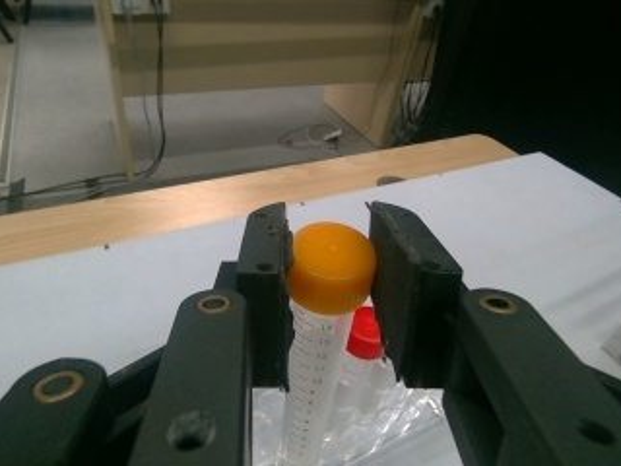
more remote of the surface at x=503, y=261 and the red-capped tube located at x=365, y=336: The surface at x=503, y=261
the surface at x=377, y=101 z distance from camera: 1880 millimetres
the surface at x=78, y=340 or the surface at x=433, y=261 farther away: The surface at x=78, y=340
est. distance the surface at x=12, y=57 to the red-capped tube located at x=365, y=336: 3109 millimetres
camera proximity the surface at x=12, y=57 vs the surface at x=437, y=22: The surface at x=437, y=22
